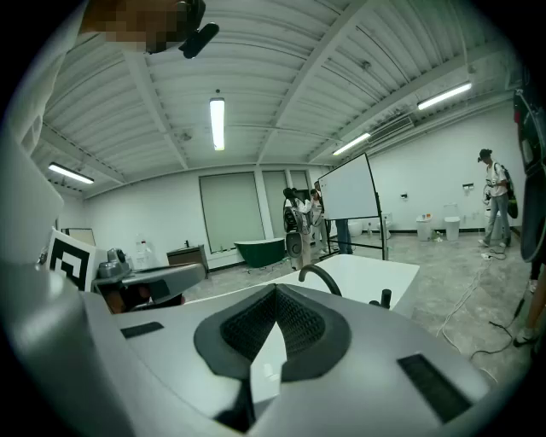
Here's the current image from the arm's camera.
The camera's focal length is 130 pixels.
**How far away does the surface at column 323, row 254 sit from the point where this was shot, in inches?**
~147.7 in.

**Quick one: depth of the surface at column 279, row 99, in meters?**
~2.622 m.

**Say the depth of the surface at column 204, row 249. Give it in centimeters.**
~433.3 cm.

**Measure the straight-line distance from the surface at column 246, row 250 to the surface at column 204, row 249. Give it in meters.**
~1.652 m.

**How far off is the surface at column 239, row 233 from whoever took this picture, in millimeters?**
~4984 mm.

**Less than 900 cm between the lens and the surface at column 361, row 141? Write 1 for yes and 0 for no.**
1

